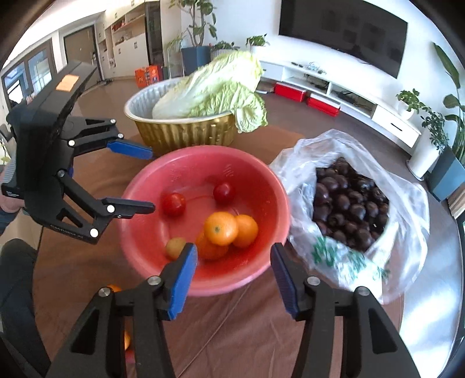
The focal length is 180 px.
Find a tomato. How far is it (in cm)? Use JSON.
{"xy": [173, 203], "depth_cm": 22.5}
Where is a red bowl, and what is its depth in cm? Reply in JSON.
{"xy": [191, 171], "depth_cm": 25.3}
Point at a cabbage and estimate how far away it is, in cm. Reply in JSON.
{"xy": [223, 85], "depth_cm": 21.0}
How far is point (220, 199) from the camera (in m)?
0.251
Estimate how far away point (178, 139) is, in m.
0.264
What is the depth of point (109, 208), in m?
0.129
